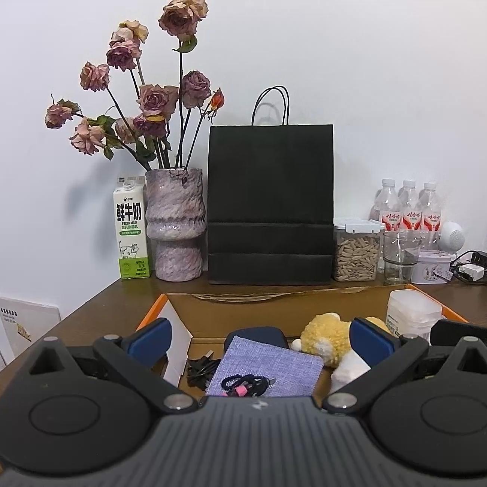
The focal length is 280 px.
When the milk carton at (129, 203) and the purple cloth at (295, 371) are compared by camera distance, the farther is the milk carton.
